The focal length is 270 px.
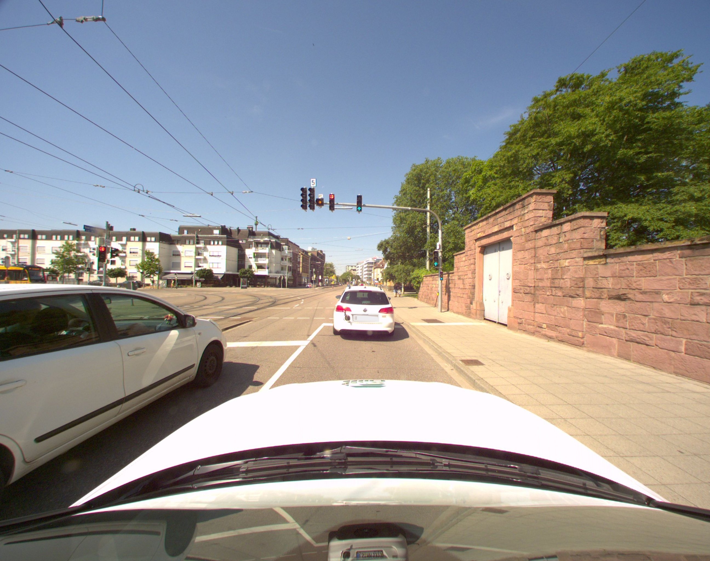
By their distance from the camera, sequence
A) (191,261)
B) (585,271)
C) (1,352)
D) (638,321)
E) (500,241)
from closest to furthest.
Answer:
(1,352) → (638,321) → (585,271) → (500,241) → (191,261)

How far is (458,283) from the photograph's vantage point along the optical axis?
41.8 ft

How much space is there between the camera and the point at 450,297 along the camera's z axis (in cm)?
1406

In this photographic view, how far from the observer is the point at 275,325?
9.44 m

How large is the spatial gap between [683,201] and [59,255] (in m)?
81.5

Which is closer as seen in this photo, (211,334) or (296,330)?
(211,334)

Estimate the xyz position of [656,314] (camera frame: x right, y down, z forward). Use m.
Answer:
(4.66, 0.55, 4.18)

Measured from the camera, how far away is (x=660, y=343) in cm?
413

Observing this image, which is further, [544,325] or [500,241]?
[500,241]

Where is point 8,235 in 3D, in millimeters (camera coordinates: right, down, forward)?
(-81267, -9810, 61327)

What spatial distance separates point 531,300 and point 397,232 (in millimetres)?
18657

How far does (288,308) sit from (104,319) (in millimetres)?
13707

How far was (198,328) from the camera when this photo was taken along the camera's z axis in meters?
3.73

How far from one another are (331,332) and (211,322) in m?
4.18

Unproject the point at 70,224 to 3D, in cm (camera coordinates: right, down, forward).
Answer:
(-3674, -684, 3367)

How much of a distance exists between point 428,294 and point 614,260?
45.6 ft

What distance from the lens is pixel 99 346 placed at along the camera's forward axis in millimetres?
2333

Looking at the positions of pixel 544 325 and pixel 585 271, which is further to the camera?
pixel 544 325

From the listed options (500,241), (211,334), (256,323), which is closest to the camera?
(211,334)

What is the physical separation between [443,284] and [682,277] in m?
11.6

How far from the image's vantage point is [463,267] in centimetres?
1218

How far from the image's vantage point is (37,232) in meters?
61.2

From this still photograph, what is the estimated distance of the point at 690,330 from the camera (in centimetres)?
375
